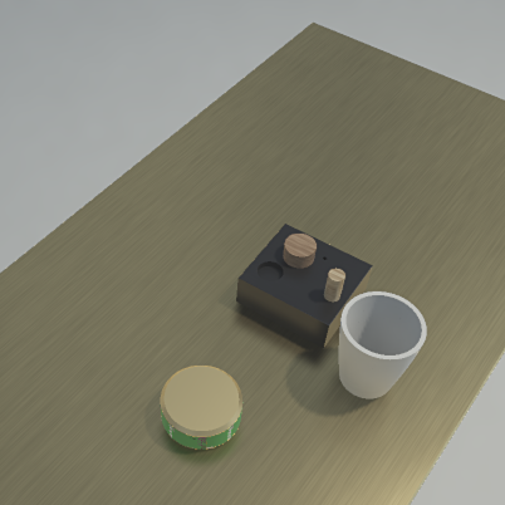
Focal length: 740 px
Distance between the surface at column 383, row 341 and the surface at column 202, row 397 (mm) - 212 mm
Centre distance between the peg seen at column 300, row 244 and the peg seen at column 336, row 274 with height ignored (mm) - 67 mm
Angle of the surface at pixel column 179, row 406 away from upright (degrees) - 90°
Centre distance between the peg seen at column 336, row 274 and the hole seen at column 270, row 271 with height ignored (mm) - 76 mm
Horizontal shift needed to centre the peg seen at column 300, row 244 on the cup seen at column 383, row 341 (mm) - 153 mm
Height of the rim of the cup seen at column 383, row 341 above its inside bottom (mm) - 93 mm
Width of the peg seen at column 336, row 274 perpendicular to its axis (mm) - 18 mm
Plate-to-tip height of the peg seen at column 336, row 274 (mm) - 36 mm
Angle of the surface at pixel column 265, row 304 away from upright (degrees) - 0°
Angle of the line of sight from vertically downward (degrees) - 42°
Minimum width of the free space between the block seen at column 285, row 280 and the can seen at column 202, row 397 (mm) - 108 mm
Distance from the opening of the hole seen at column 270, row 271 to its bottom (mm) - 8 mm
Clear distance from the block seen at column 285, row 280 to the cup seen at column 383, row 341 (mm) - 19 mm
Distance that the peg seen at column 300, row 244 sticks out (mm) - 20 mm
